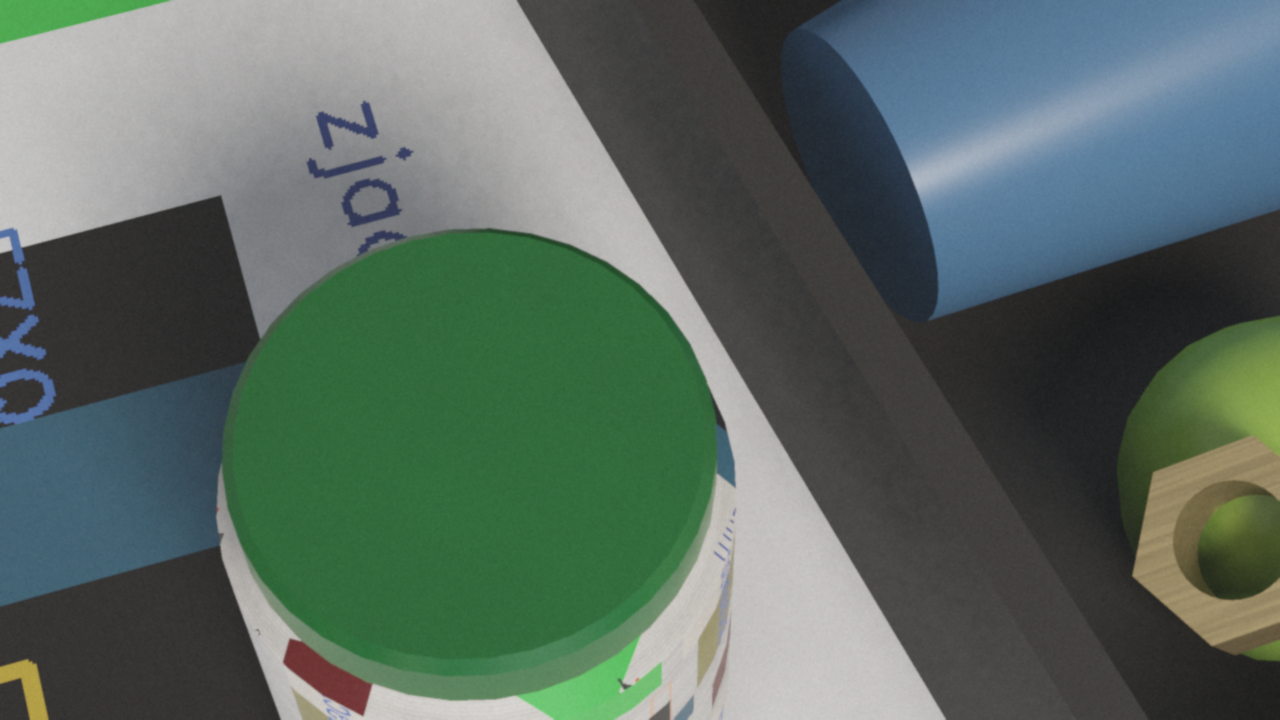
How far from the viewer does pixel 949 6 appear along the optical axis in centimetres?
52.2

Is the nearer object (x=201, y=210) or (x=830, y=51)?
(x=830, y=51)

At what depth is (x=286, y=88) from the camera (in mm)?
611

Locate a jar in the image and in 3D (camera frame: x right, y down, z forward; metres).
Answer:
[480,492], at (-0.025, 0.021, 0.440)

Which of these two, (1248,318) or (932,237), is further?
(1248,318)

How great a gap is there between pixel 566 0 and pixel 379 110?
55 millimetres

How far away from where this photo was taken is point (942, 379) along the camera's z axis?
573 millimetres

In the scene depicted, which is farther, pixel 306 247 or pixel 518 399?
pixel 306 247

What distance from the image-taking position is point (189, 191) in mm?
599

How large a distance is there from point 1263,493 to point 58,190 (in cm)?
26.6

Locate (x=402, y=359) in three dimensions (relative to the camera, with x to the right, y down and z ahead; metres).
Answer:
(-0.038, 0.000, 0.450)

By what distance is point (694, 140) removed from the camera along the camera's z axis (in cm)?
53.1

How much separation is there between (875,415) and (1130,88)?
8.0 centimetres

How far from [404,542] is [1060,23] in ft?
0.55

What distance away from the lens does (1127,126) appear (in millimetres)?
519

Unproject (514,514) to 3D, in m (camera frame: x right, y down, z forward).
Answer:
(-0.020, 0.024, 0.438)

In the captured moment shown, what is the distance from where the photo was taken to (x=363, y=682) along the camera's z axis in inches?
17.42

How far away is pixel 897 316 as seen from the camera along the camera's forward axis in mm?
580
